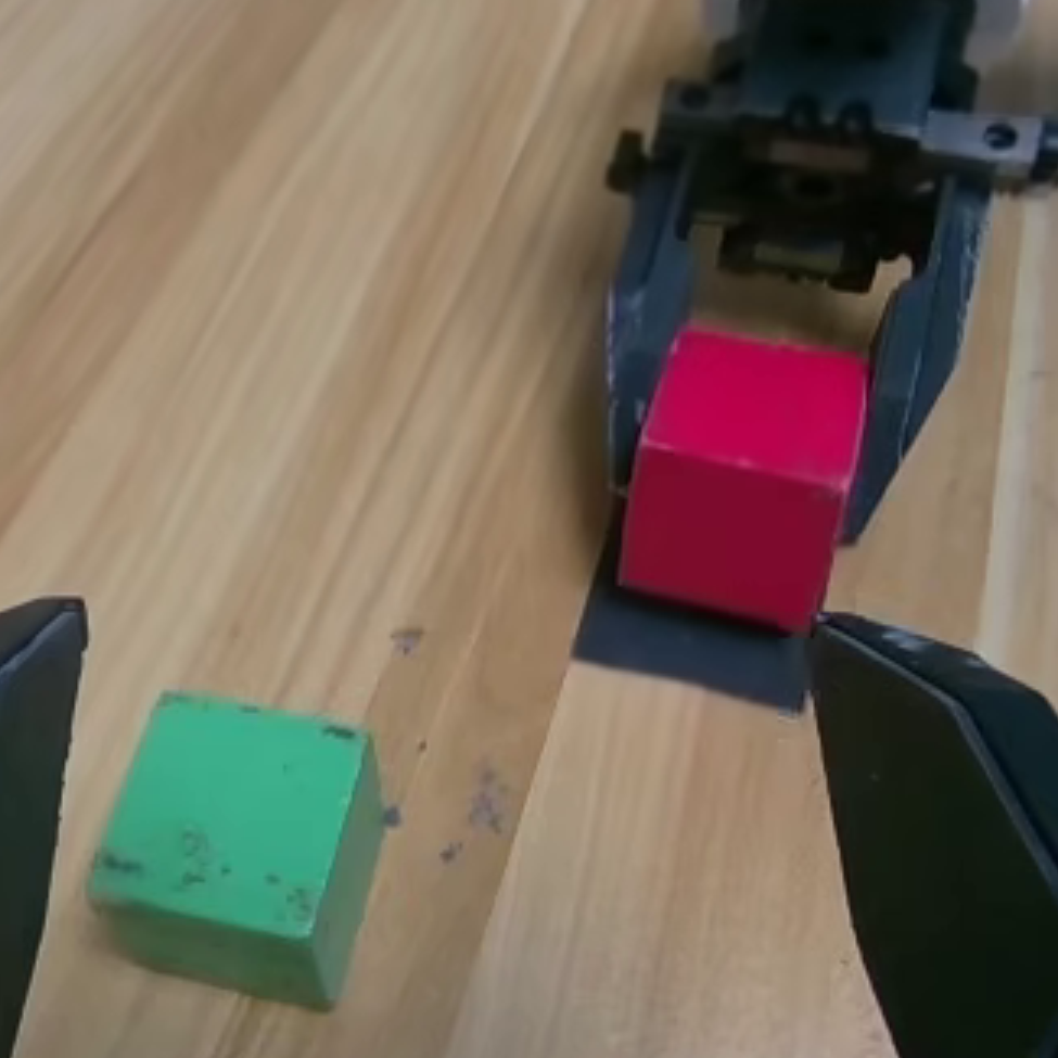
Left or right: in which direction does the green block located at 236,864 need to move to be horizontally centred, with the camera kept still?
Answer:
Right.
Does the green block located at 236,864 need to move down or up in the image so that it reaches the red block located at 747,454?
Answer:
Up.
Hey, can you tell me if the red block located at 747,454 is narrower than 9 centimetres? Return a boolean.
Answer:
True
in the image, relative to the red block located at 747,454, is the green block located at 236,864 left or right?
Answer:
Left.
